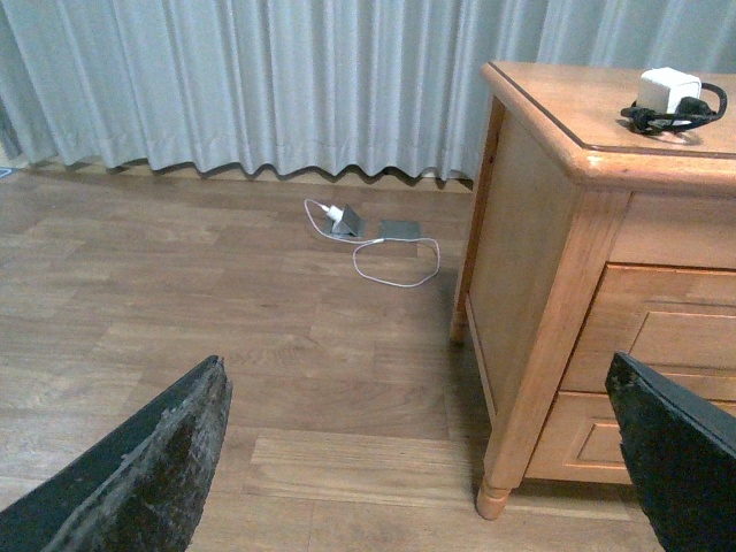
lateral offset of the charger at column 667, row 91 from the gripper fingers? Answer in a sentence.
The lateral offset of the charger at column 667, row 91 from the gripper fingertips is 9.0 inches to the right.
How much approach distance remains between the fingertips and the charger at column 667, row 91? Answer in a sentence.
The axial distance from the jaws to the charger at column 667, row 91 is 12.1 inches.
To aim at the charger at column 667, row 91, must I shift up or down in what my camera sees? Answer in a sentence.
Per the wrist feed, pointing the jaws at the charger at column 667, row 91 needs a move up.
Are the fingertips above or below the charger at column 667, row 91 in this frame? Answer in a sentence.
The fingertips appear below the charger at column 667, row 91 in the frame.
